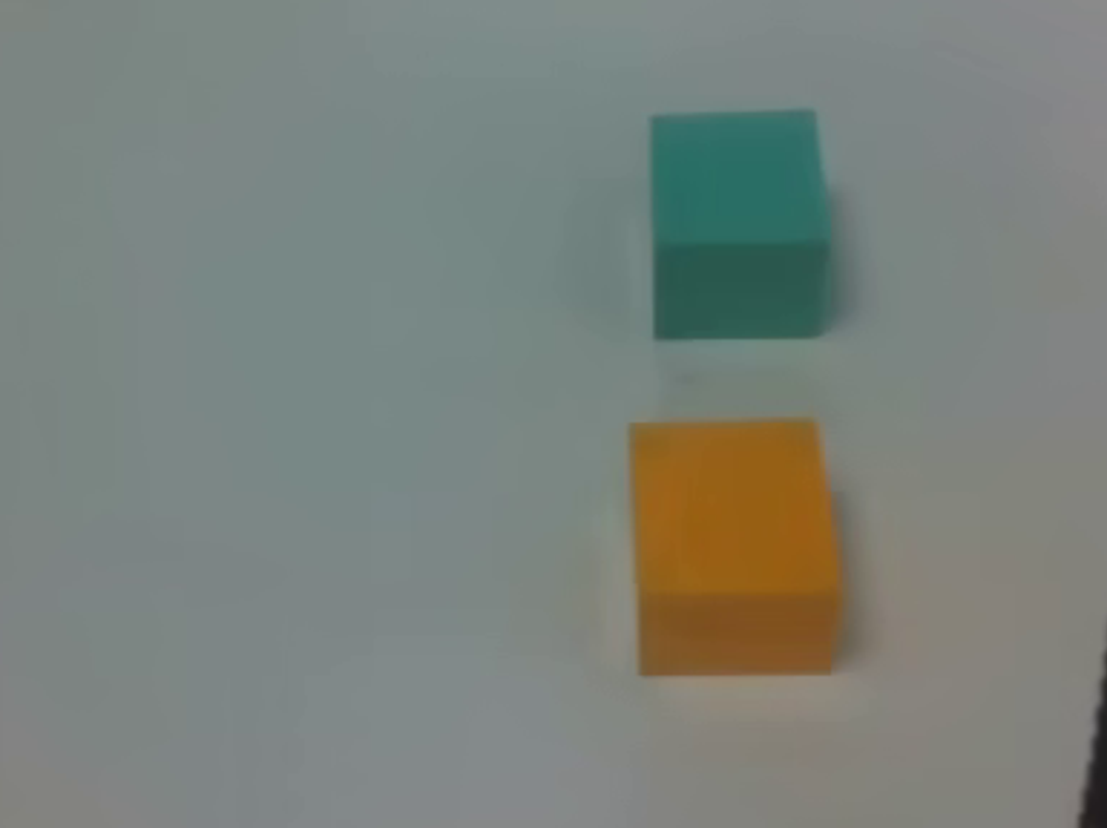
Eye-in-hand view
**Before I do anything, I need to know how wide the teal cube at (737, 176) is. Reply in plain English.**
The true width of the teal cube at (737, 176) is 3.8 cm.

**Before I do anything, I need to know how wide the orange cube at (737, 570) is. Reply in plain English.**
The true width of the orange cube at (737, 570) is 3.9 cm.

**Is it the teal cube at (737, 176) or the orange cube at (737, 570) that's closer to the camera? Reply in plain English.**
Measured from the camera, the closer of the teal cube at (737, 176) and the orange cube at (737, 570) is the orange cube.

